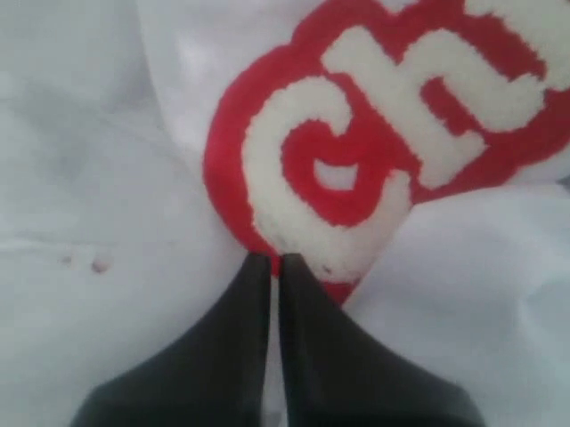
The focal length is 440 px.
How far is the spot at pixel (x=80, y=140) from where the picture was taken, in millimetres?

137 mm

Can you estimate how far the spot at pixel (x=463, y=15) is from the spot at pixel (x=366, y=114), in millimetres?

40 mm

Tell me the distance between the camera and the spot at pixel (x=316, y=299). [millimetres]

87 mm

